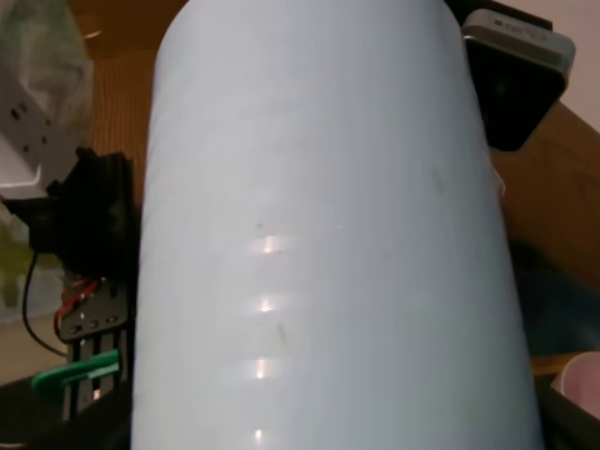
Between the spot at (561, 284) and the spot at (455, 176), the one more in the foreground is the spot at (455, 176).
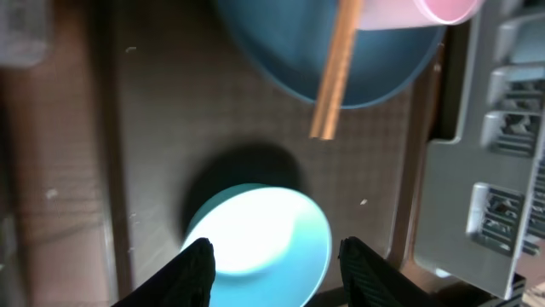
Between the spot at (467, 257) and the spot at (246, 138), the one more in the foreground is the spot at (246, 138).
